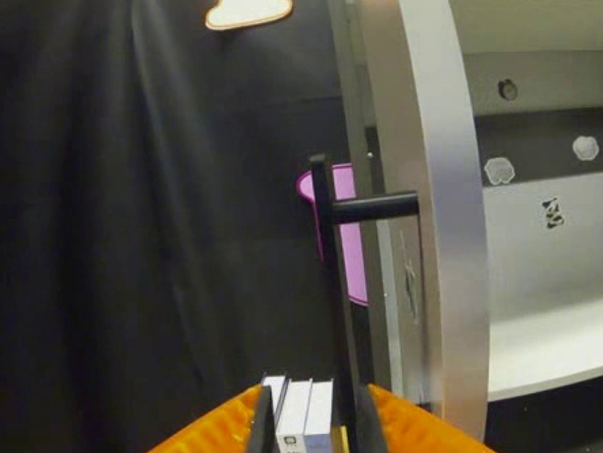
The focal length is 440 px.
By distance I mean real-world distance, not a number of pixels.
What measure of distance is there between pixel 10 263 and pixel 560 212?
802 mm

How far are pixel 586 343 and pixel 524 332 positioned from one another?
9.9 cm

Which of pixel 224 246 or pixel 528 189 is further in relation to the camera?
pixel 224 246

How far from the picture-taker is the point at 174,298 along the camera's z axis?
85.7 centimetres

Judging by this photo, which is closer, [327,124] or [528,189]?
[528,189]

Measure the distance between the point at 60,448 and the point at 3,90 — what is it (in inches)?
21.78

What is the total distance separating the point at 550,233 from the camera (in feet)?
2.01

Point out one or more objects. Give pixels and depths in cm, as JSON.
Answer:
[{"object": "shoe cabinet", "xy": [596, 112], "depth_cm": 56.1}]

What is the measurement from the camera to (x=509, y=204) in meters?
0.62

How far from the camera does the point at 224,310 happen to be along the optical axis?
85.4 cm

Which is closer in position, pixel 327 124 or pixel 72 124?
pixel 72 124

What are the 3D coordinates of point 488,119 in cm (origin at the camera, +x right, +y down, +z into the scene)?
(28.9, -18.4, 59.9)

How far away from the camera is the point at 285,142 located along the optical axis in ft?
2.56

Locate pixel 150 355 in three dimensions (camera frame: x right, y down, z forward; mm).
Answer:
(-284, 279, 742)

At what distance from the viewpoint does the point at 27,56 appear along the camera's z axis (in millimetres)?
478

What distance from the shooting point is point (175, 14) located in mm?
766

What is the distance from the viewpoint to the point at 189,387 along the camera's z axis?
33.20 inches

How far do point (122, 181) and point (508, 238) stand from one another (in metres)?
0.68
